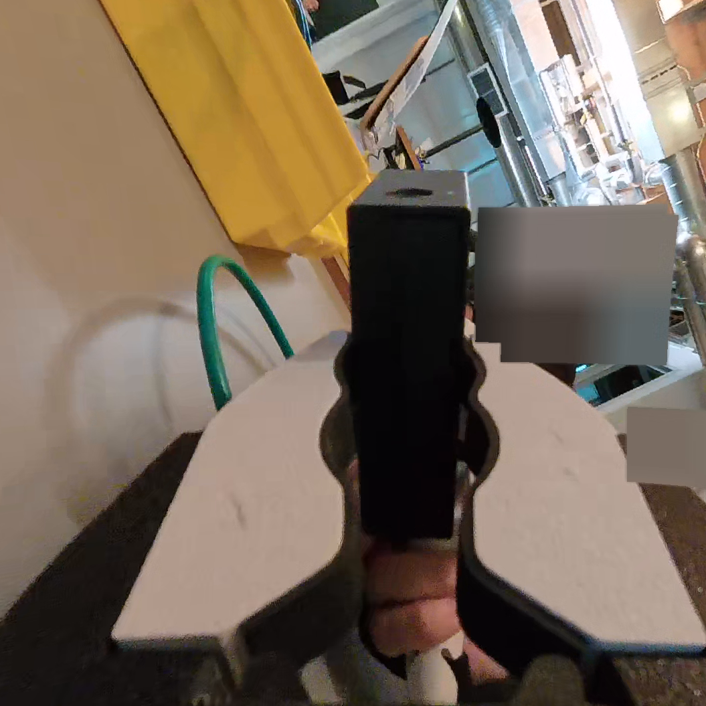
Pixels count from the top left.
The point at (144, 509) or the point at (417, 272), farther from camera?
The point at (417, 272)
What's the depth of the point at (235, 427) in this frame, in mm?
Roughly 96 mm
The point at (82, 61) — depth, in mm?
Roughly 293 mm
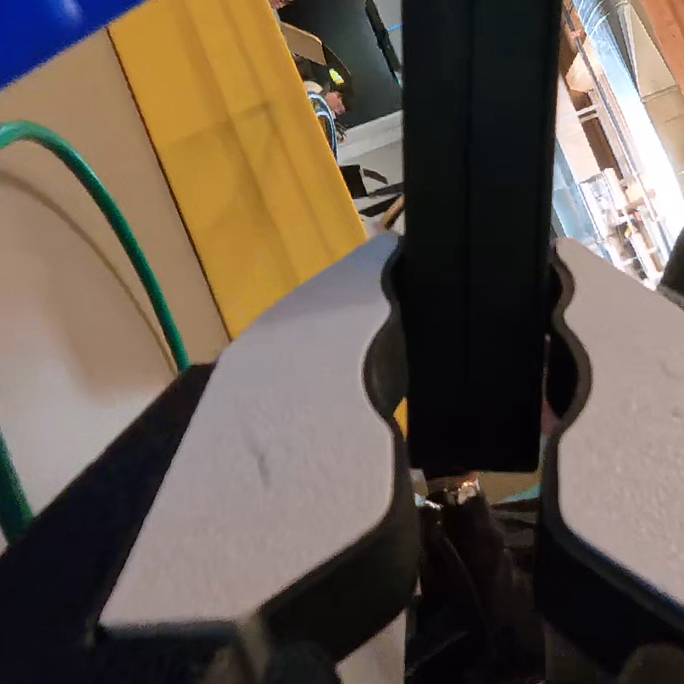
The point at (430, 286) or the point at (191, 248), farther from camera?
The point at (191, 248)
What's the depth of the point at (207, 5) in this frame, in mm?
Roughly 457 mm
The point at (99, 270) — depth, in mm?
Roughly 296 mm
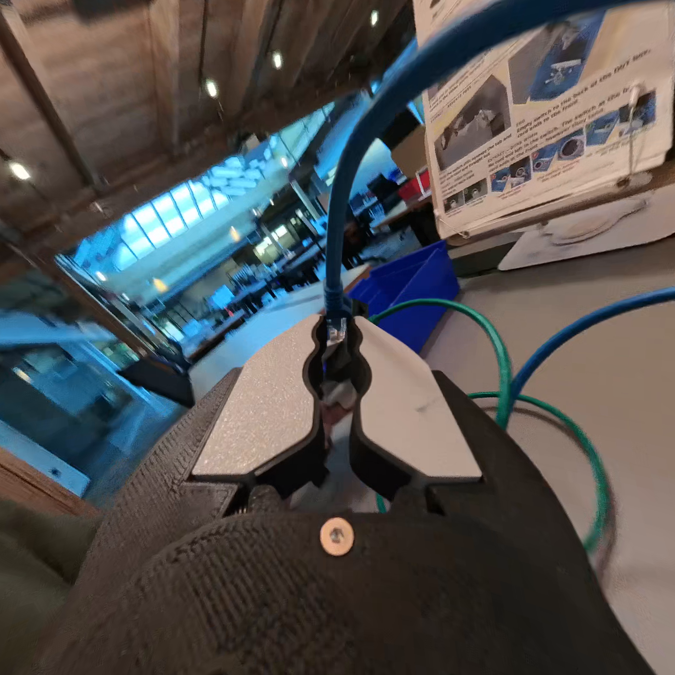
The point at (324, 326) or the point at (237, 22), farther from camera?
The point at (237, 22)
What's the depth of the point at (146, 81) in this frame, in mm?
Roughly 3400 mm
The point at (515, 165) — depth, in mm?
Roughly 397 mm
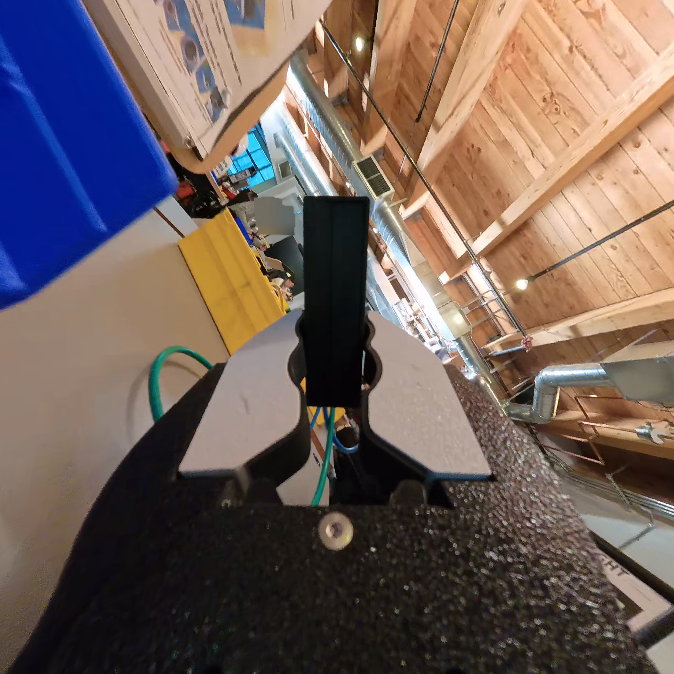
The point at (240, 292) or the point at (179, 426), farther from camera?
The point at (240, 292)
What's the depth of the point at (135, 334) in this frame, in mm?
Roughly 223 mm
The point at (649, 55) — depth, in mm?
Roughly 1713 mm
